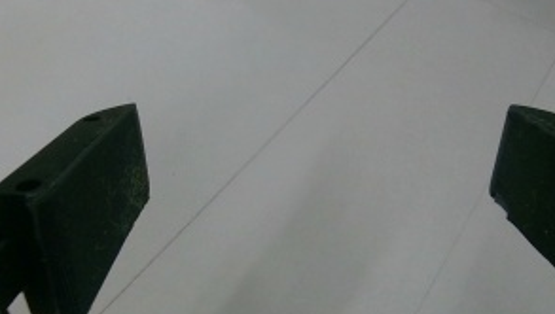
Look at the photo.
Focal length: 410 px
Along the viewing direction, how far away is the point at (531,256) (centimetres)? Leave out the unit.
16.5
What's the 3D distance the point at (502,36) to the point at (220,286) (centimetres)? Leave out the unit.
21.4
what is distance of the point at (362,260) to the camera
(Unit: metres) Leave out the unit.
0.162
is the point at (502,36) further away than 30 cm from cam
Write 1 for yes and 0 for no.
0
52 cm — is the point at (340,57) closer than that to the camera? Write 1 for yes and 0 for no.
1
